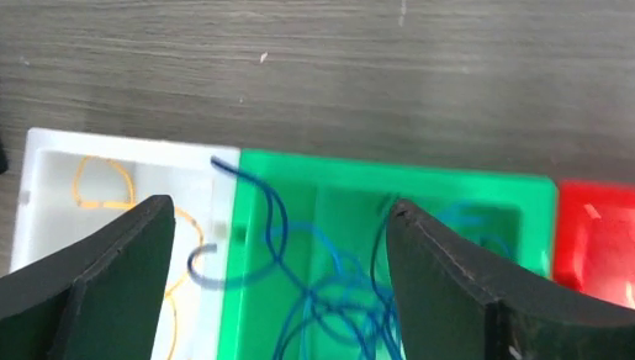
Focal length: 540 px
How far apart are the surface at column 3, row 130 and the surface at column 194, row 186 in real space, point to point in centimeters? No need to be exact. 17cm
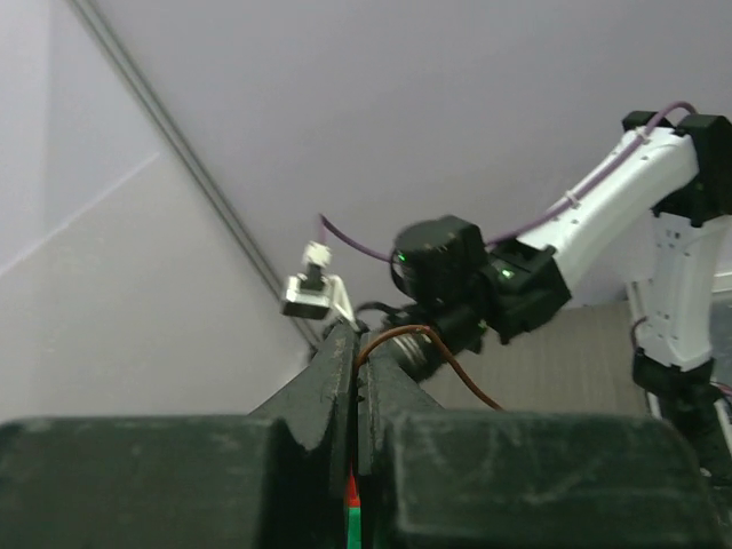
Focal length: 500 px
How far apart are the surface at column 564, row 461 and the surface at column 161, row 191 in real space, point to point in centimeters? No need to be exact. 101cm
